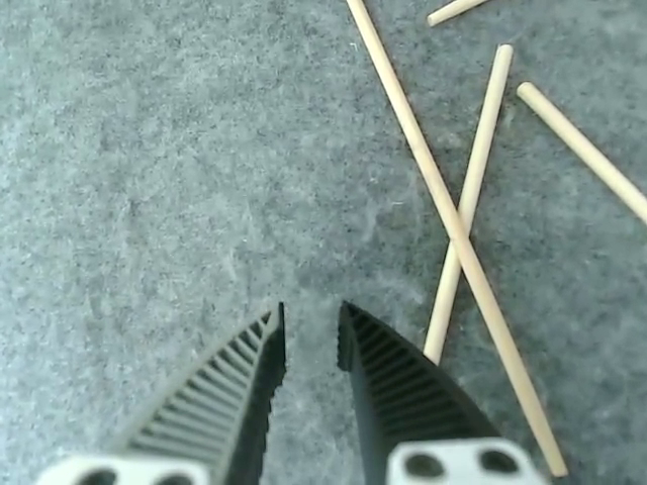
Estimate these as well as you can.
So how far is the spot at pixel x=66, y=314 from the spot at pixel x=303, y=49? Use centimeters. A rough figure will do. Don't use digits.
Fourteen centimetres
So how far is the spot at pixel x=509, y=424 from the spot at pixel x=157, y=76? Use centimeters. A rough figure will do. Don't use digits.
Nineteen centimetres
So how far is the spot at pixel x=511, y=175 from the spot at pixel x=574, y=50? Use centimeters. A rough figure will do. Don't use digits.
Six centimetres
